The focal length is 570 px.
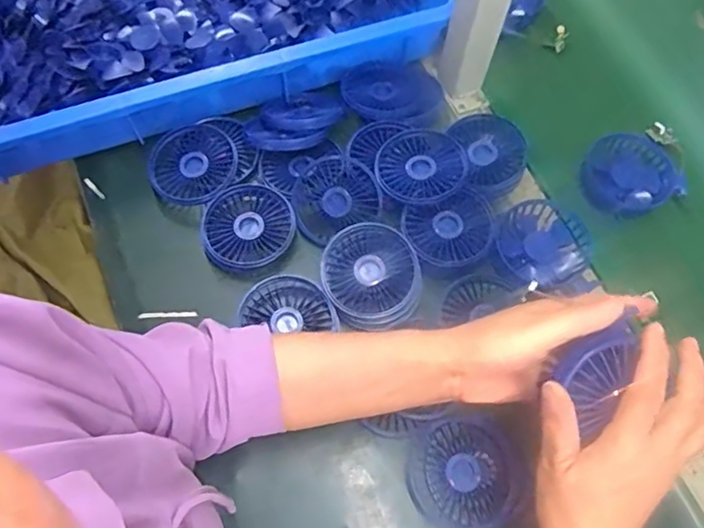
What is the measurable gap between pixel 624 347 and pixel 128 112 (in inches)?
18.48

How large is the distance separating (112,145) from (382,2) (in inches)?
12.64

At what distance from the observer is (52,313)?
29.2 cm

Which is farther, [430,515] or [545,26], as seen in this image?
[545,26]

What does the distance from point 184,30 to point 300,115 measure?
0.156 meters

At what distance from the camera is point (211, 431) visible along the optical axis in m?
0.421

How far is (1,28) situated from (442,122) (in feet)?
1.510

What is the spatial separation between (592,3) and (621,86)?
0.099 m

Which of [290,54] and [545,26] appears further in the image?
[545,26]

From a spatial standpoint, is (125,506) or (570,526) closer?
(125,506)

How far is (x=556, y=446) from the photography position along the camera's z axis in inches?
14.19

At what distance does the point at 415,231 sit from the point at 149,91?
0.930ft

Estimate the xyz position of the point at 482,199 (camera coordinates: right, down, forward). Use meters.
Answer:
(0.125, -0.062, 0.549)

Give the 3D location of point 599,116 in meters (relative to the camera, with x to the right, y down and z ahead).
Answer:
(0.296, -0.176, 0.684)

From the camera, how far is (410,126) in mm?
585

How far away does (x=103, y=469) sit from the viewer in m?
0.277

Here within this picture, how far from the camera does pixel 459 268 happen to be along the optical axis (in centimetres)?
53.3

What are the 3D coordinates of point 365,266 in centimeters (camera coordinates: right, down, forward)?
(1.3, 0.2, 53.2)

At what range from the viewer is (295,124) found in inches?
23.17

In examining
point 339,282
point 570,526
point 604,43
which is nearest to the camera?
point 570,526

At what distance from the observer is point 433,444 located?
1.594 feet

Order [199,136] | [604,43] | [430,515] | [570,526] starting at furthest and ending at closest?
[604,43] > [199,136] > [430,515] > [570,526]

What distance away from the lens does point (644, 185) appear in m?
0.586
